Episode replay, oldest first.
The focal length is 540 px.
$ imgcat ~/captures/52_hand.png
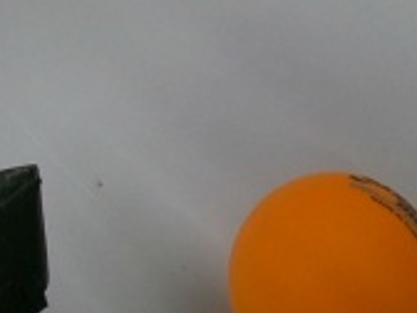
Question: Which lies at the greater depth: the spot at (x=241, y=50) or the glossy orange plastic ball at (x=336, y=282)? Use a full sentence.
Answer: Of the spot at (x=241, y=50) and the glossy orange plastic ball at (x=336, y=282), the more distant from the viewpoint is the spot at (x=241, y=50).

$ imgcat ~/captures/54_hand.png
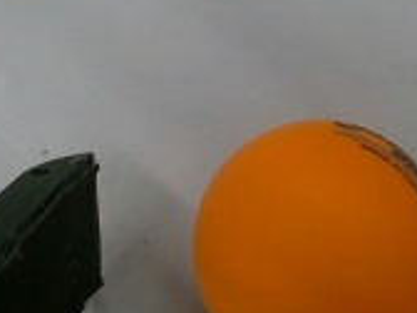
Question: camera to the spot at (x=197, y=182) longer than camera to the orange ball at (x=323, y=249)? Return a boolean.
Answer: true

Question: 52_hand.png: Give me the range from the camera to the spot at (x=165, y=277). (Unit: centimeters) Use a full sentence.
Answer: The distance between the lens and the spot at (x=165, y=277) is 12.6 cm.

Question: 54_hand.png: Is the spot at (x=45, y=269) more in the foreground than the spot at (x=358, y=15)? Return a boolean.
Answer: true

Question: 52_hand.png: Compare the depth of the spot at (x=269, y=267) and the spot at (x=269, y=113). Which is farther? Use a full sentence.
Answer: Out of the spot at (x=269, y=267) and the spot at (x=269, y=113), the one further from the camera is the spot at (x=269, y=113).

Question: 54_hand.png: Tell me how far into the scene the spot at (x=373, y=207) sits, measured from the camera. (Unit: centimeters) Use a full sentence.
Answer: Along the camera's viewing axis, the spot at (x=373, y=207) is 7.2 cm out.

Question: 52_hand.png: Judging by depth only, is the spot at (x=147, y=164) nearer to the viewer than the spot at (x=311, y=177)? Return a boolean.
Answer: false

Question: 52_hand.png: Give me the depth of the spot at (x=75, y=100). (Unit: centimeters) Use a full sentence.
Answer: In camera coordinates, the spot at (x=75, y=100) has a depth of 15.1 cm.

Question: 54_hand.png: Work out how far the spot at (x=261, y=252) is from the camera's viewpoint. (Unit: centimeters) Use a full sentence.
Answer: The range from the camera to the spot at (x=261, y=252) is 7.6 cm.

